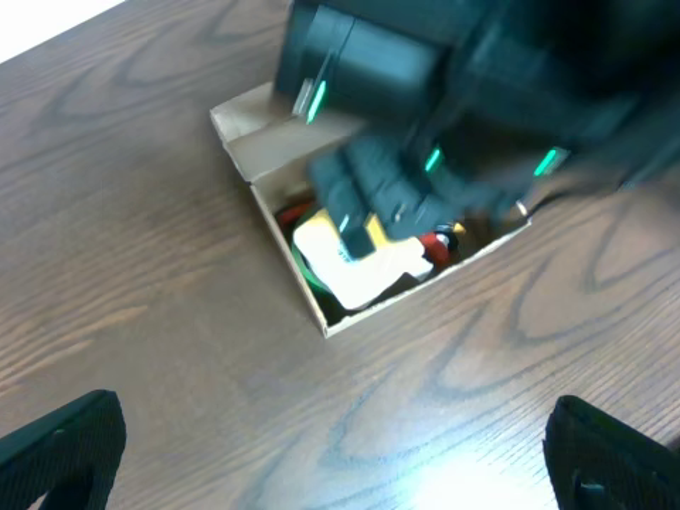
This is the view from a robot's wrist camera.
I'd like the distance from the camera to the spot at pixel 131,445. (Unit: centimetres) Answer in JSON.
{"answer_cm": 42.1}

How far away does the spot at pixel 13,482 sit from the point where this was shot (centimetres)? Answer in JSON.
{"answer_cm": 6.7}

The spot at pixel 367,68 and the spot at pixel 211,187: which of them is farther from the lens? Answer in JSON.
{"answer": "spot at pixel 211,187"}

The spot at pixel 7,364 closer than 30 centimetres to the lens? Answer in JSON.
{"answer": false}

